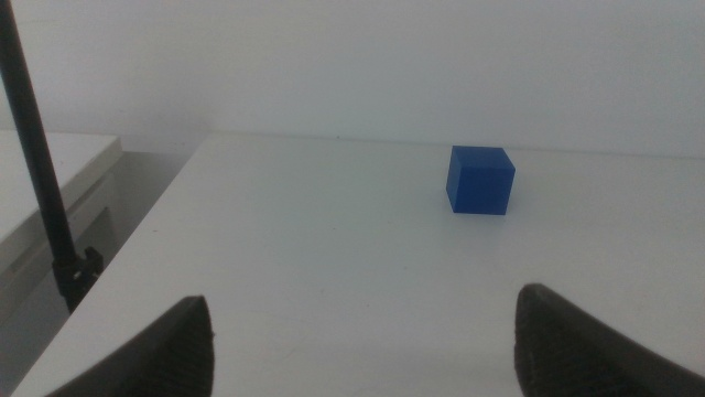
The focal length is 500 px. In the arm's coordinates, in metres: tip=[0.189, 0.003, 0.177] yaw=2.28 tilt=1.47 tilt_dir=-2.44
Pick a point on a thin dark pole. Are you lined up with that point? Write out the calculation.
Thin dark pole: at (15, 75)
Where the gripper would land if it went straight down: below the picture
Error right in the picture ≈ -0.259 m
Error up in the picture ≈ 0.295 m
Picture right, in the arm's axes = (cos(yaw), sin(yaw)) = (cos(2.28), sin(2.28)) = (-0.651, 0.759)
Picture up, in the arm's axes = (-sin(yaw), cos(yaw)) = (-0.759, -0.651)
Move = error right × picture right + error up × picture up = -0.259 × (-0.651, 0.759) + 0.295 × (-0.759, -0.651) = (-0.055, -0.389) m
Target = tip + move = (0.189, 0.003) + (-0.055, -0.389) = (0.134, -0.386) m
Length of the move = √((-0.055)² + (-0.389)²) = 0.393 m
Lined up (within 0.02 m)? 0.393 ≥ 0.02, so no
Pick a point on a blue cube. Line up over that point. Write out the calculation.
Blue cube: at (480, 171)
Where the gripper would land if it went straight down: below the picture
Error right in the picture ≈ 0.120 m
Error up in the picture ≈ 0.328 m
Picture right, in the arm's axes = (cos(yaw), sin(yaw)) = (cos(2.28), sin(2.28)) = (-0.651, 0.759)
Picture up, in the arm's axes = (-sin(yaw), cos(yaw)) = (-0.759, -0.651)
Move = error right × picture right + error up × picture up = 0.120 × (-0.651, 0.759) + 0.328 × (-0.759, -0.651) = (-0.327, -0.122) m
Target = tip + move = (0.189, 0.003) + (-0.327, -0.122) = (-0.138, -0.119) m
Length of the move = √((-0.327)² + (-0.122)²) = 0.349 m
Lined up already (within 0.02 m)? 0.349 ≥ 0.02, so no
